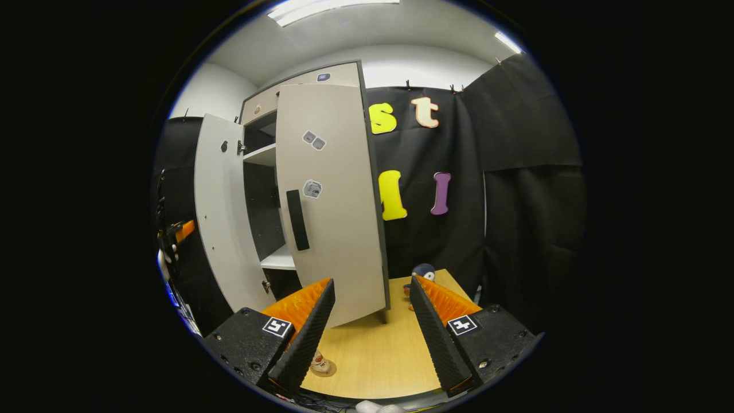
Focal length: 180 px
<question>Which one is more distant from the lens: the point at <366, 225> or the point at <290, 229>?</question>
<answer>the point at <366, 225></answer>
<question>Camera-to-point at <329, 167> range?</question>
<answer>approximately 16.9 inches</answer>
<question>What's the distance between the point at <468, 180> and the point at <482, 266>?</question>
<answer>approximately 30.9 inches</answer>
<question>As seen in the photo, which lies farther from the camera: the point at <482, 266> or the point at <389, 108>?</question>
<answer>the point at <482, 266></answer>
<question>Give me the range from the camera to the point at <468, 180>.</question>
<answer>approximately 39.6 inches</answer>
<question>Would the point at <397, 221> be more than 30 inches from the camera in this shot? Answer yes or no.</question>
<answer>yes</answer>
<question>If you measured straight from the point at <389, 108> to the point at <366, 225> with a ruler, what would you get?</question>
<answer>approximately 37.3 inches</answer>
